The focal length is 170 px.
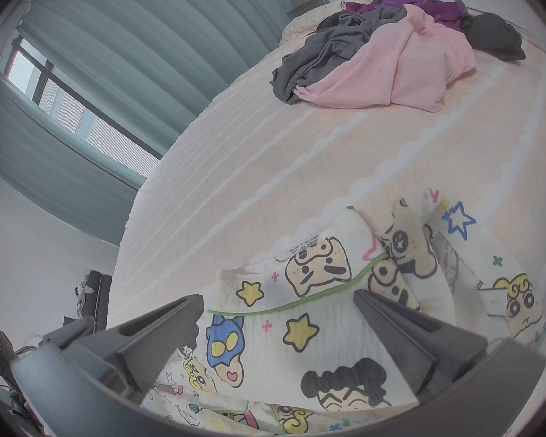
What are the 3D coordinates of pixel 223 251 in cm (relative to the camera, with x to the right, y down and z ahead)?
(-5.9, 4.0, 19.3)

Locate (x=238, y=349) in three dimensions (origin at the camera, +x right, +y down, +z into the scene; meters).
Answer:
(-0.025, 0.094, 0.100)

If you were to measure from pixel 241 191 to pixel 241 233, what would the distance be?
2.56 inches

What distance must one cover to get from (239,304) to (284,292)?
3.8 centimetres

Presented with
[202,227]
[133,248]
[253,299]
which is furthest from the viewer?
[133,248]

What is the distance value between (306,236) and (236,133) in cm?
29.7

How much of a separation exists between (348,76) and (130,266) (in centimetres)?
72.9

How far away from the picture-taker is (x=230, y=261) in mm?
180

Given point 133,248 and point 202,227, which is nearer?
point 202,227

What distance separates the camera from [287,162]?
0.194 meters

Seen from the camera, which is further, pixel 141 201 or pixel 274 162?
pixel 141 201

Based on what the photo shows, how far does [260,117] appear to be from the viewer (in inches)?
12.00

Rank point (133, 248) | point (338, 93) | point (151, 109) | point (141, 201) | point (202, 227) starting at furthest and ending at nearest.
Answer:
point (151, 109) > point (141, 201) > point (133, 248) > point (202, 227) > point (338, 93)

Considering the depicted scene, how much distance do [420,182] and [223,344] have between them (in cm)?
19.5

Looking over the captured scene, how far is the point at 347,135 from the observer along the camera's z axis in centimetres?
15.8

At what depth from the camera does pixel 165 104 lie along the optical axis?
999 mm

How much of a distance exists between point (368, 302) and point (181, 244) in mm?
284

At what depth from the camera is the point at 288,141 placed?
21.2 centimetres

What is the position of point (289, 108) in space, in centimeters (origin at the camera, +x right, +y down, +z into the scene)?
(2.8, -19.1, 25.5)

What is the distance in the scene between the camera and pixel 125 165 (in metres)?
1.248

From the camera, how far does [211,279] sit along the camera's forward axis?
187 millimetres

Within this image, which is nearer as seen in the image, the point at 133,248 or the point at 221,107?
the point at 133,248

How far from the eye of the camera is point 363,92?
0.467ft
